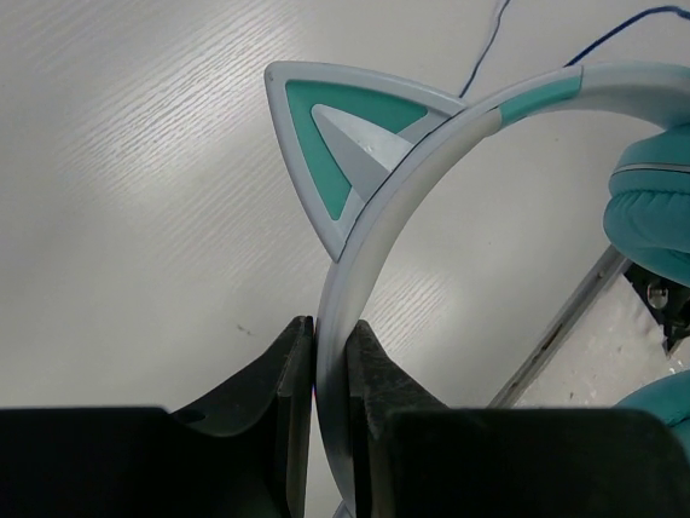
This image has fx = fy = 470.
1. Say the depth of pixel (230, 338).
Measured from the camera, pixel (230, 338) is 0.317 meters away.
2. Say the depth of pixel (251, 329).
Measured from the camera, pixel (251, 329) is 0.322 meters away.
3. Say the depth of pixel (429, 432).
Measured from the camera, pixel (429, 432) is 0.032 meters away.
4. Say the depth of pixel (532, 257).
Measured from the camera, pixel (532, 257) is 0.410 meters away.
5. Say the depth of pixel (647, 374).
Measured from the camera, pixel (647, 374) is 0.449 meters away.
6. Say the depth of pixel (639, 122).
Measured from the camera, pixel (639, 122) is 0.465 meters away.
